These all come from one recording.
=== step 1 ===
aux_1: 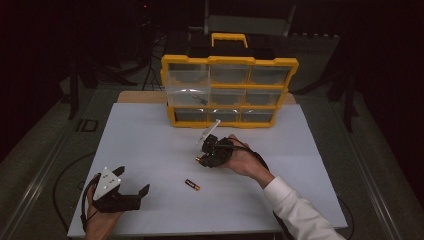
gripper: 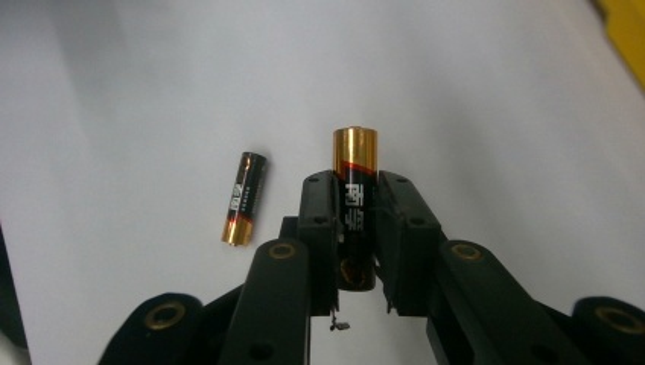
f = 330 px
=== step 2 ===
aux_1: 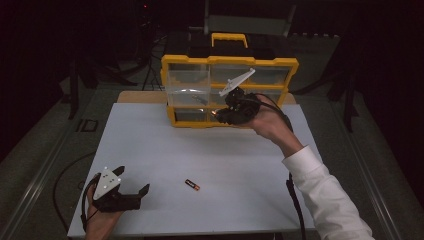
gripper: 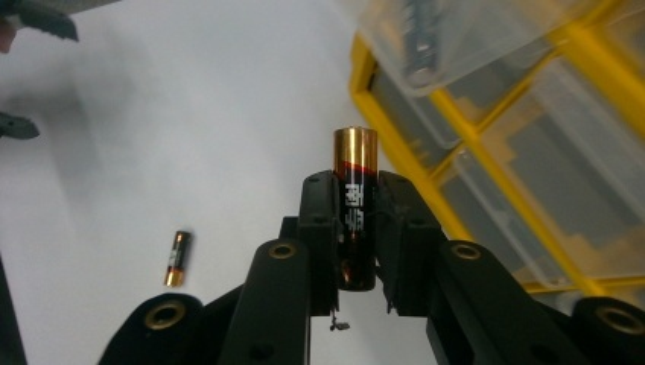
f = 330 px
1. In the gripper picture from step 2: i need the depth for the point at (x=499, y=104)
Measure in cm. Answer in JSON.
{"answer_cm": 20.7}
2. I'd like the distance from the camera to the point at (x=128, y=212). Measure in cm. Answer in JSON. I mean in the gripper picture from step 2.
{"answer_cm": 32.1}
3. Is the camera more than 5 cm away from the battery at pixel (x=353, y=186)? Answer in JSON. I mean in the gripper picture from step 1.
{"answer": true}
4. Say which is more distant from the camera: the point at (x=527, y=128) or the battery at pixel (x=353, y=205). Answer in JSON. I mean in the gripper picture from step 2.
{"answer": "point at (x=527, y=128)"}
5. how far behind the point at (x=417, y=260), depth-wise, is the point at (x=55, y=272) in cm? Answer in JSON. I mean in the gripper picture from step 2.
{"answer_cm": 22.2}
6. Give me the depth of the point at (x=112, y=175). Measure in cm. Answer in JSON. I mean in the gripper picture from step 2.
{"answer_cm": 33.3}
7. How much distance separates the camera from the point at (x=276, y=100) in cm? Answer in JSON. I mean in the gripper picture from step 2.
{"answer_cm": 38.0}
